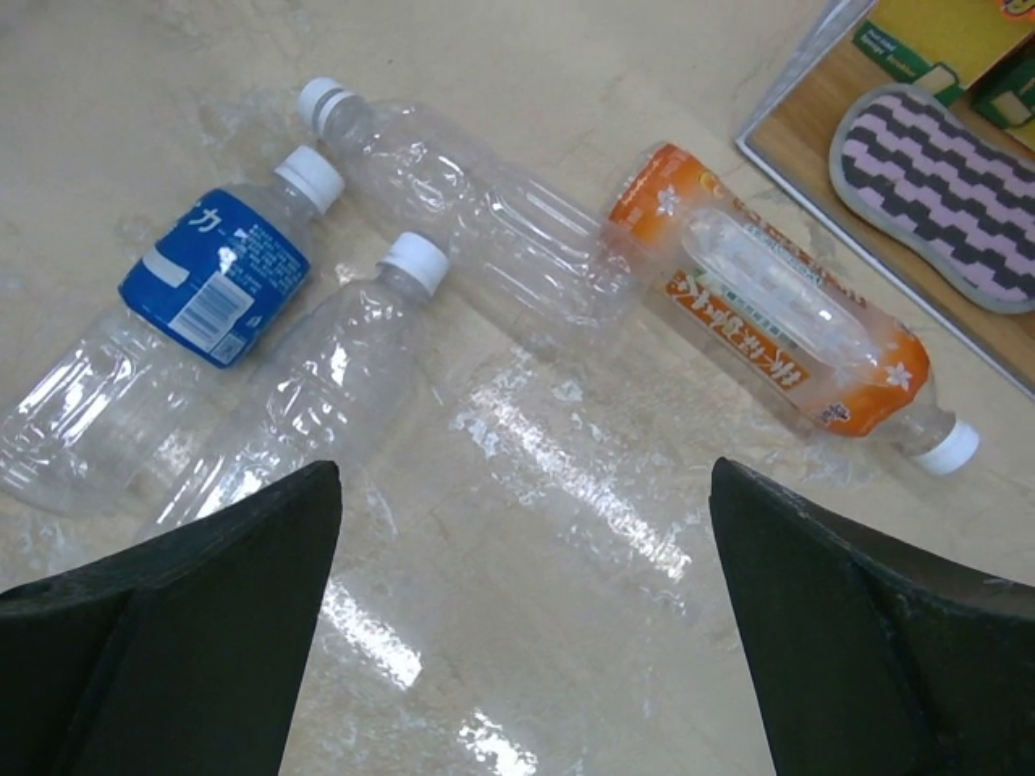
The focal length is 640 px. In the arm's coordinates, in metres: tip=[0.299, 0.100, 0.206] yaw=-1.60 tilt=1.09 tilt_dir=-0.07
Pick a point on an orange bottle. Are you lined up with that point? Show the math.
Orange bottle: at (832, 351)
Spot straight below the gripper: (503, 507)
Error right in the picture ≈ 0.155 m
Error up in the picture ≈ 0.071 m
Picture right, in the arm's axes = (cos(yaw), sin(yaw)) = (cos(-1.60), sin(-1.60)) = (-0.029, -1.000)
Picture up, in the arm's axes = (-sin(yaw), cos(yaw)) = (1.000, -0.029)
Move = error right * picture right + error up * picture up = 0.155 * (-0.029, -1.000) + 0.071 * (1.000, -0.029) = (0.067, -0.157) m
Target = tip + move = (0.299, 0.100) + (0.067, -0.157) = (0.366, -0.057) m
Distance to move = sqrt(0.067^2 + (-0.157)^2) = 0.171 m
Lined up (within 0.02 m)? 0.171 >= 0.02, so no
